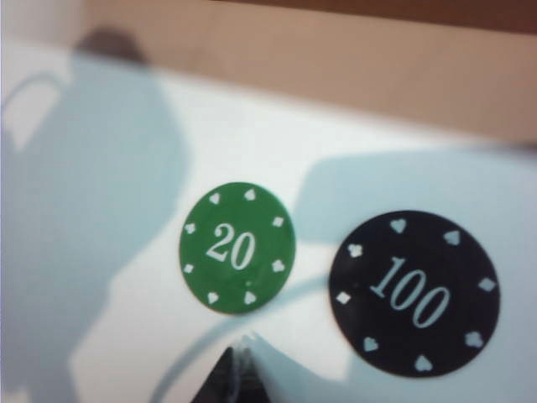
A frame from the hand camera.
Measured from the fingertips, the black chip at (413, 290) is 45 mm away.
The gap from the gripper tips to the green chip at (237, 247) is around 29 mm.
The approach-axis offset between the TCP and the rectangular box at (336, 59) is 54 mm.
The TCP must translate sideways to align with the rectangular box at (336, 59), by 26 mm right.
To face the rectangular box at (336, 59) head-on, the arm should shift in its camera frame up.
